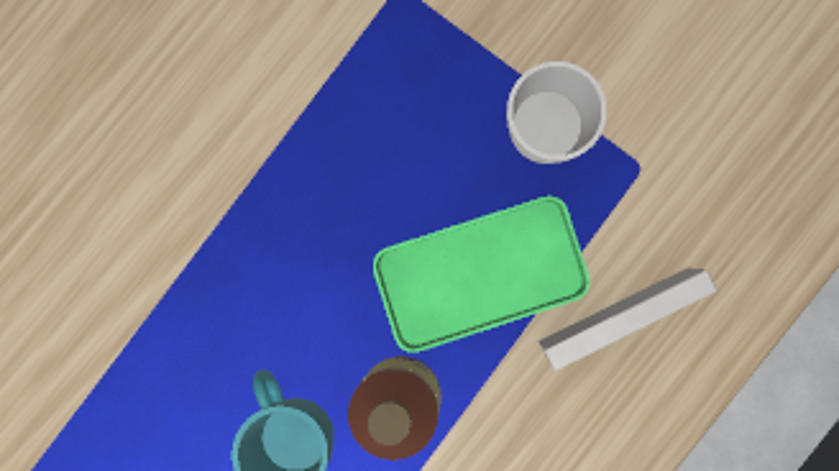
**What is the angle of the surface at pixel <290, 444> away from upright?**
90 degrees

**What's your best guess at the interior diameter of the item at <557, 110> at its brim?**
6.7 cm

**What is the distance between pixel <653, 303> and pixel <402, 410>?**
21.3 cm

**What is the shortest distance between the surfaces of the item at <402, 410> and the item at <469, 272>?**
0.8 cm

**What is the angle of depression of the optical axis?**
88 degrees

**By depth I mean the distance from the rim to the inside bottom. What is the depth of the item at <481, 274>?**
3.9 cm

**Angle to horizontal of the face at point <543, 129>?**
0 degrees

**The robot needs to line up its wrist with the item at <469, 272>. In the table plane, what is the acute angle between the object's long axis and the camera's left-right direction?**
18 degrees

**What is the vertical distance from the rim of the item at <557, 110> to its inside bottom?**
11.0 cm

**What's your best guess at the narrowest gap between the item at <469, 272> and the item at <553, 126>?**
2.6 cm

